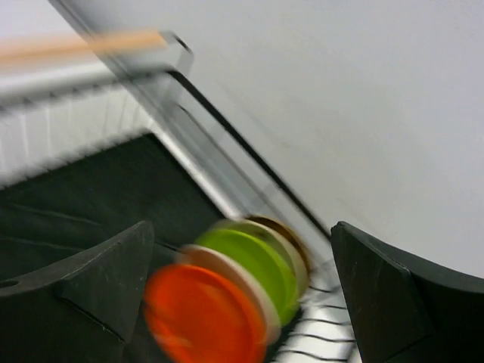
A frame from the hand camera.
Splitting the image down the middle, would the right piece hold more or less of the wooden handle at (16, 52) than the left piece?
less

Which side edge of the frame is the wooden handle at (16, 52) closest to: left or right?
left

